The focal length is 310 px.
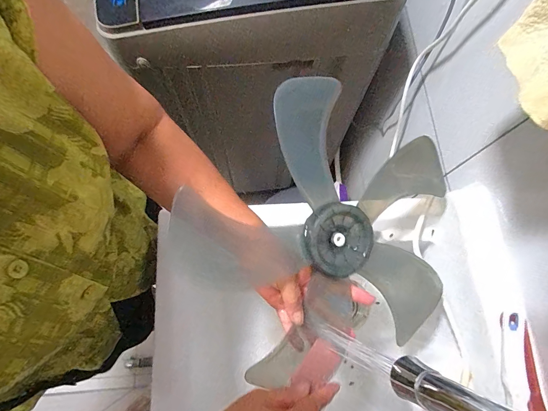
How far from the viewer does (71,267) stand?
26.0cm

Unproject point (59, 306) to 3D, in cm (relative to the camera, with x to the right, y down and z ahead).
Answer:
(-17.9, 8.4, 26.0)

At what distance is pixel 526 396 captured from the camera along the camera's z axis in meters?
0.371

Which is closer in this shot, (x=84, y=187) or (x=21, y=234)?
(x=21, y=234)

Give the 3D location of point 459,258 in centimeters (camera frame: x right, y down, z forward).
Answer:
(27.2, 7.7, 45.8)

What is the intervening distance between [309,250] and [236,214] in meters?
0.099

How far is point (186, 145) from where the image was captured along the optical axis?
369mm

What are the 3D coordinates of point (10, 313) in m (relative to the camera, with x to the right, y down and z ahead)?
(-0.186, 0.076, 0.221)

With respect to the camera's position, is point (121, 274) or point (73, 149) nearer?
point (73, 149)

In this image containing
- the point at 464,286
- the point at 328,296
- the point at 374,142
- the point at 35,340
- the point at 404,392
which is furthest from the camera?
the point at 374,142

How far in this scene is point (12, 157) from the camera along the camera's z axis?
20.7 centimetres

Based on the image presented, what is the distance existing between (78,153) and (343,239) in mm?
290

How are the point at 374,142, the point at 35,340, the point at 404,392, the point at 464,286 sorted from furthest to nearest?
the point at 374,142 > the point at 464,286 > the point at 35,340 > the point at 404,392

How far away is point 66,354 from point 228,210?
0.876 feet

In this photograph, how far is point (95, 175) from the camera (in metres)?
0.267

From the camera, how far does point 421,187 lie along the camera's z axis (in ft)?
1.429

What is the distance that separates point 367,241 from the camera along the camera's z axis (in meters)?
0.389

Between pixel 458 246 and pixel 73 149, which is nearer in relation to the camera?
pixel 73 149

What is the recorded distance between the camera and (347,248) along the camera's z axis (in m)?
0.388

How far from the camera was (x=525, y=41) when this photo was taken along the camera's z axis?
0.914 feet

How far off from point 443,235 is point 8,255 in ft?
1.768

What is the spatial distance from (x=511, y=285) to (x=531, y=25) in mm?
313

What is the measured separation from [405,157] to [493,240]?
18.2 centimetres
